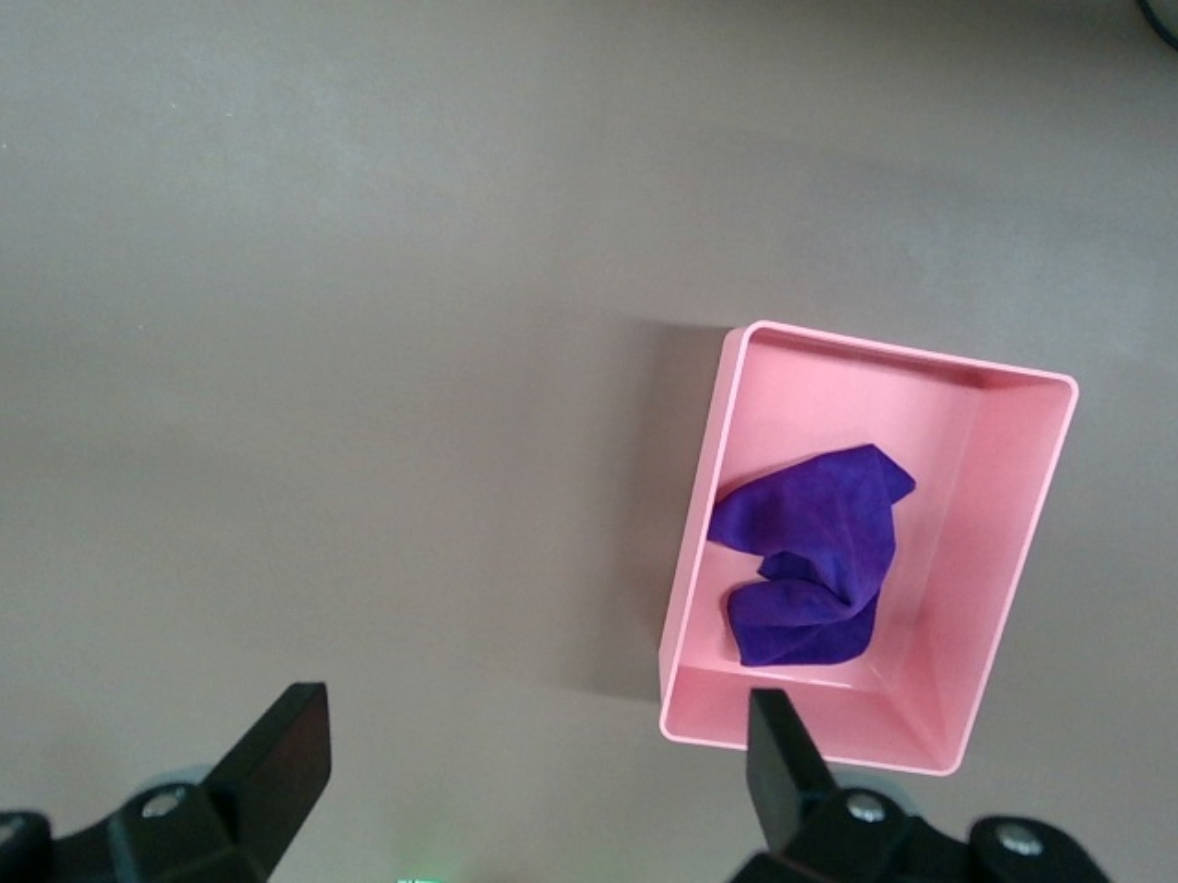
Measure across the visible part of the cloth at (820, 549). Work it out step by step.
Actual size ≈ 18.1 cm
Opposite edges: (799, 463), (849, 660)
Apparent size = √((849 − 799)² + (660 − 463)²) = 203 px
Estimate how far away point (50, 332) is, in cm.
56.5
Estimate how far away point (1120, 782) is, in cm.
67.4
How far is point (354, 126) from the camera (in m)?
0.537
